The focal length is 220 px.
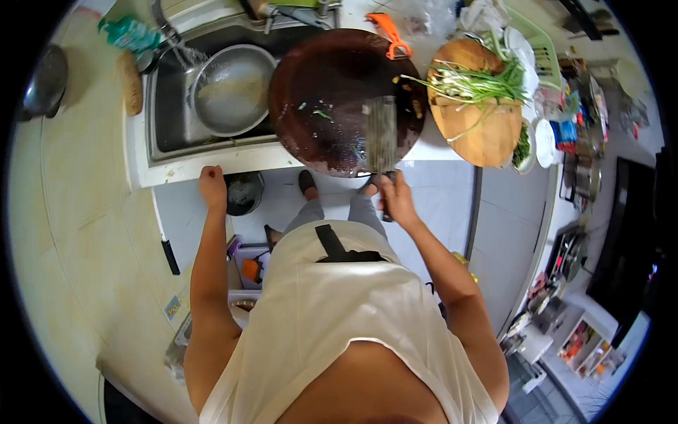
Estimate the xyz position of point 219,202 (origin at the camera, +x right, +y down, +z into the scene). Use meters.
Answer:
(-0.270, 0.005, 0.436)

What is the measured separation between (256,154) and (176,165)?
27.3cm

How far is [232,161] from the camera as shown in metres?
0.513

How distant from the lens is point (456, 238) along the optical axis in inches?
61.23

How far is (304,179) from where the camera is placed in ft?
4.233

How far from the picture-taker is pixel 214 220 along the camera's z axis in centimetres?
41.7

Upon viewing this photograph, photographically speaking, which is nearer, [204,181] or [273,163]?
[204,181]

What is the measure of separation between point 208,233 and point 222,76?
1.641 feet

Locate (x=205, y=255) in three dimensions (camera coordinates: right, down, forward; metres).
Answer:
(-0.280, 0.115, 0.379)

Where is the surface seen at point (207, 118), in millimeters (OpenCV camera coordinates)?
(-424, -264, 565)

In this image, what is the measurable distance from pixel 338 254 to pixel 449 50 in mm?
488

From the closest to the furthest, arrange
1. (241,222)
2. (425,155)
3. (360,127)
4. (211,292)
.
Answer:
(211,292), (360,127), (425,155), (241,222)

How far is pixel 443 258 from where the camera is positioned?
1.308 feet

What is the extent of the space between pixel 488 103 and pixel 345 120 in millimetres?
346

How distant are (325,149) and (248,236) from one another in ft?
3.619

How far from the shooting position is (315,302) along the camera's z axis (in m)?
0.261

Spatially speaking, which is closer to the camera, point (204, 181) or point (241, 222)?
point (204, 181)

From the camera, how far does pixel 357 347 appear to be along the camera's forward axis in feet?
0.674

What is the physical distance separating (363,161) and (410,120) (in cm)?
15.9

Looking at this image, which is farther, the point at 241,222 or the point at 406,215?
the point at 241,222

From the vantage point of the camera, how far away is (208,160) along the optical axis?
517 millimetres

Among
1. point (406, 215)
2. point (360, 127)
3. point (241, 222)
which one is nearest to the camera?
point (406, 215)

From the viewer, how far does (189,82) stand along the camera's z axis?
0.578 metres
